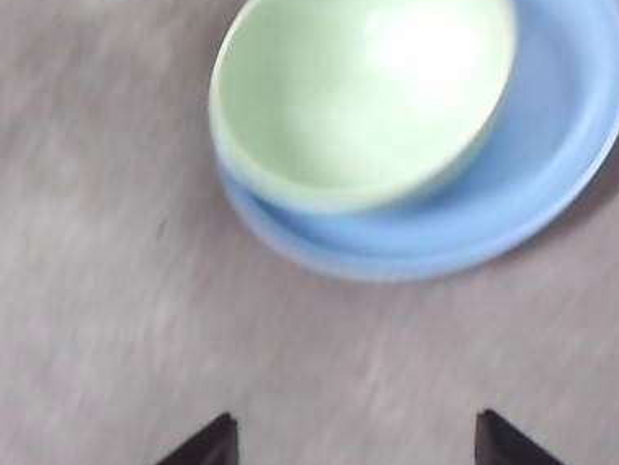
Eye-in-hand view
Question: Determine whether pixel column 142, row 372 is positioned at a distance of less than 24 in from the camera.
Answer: Yep

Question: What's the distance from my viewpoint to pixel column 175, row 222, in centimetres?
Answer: 39.4 cm

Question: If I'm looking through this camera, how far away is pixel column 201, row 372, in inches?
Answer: 13.9 in

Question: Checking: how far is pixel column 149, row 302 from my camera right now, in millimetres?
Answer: 379 mm

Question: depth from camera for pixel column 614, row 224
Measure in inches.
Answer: 12.2 in

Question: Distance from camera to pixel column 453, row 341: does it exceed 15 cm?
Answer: Yep

